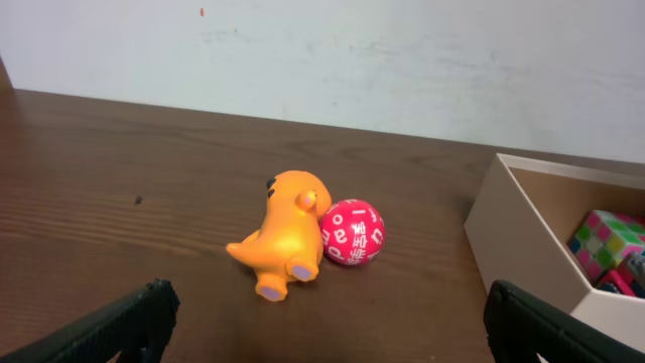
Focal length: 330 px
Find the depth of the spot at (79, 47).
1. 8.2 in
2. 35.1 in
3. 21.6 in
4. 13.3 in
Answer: 3
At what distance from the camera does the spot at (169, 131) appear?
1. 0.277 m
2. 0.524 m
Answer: 2
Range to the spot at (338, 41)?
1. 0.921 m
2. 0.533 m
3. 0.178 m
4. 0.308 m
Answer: 2
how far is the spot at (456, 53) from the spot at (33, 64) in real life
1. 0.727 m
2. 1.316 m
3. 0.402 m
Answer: 1
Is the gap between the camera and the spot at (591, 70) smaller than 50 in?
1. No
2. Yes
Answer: 2
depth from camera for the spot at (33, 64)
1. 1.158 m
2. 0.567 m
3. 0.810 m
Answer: 2
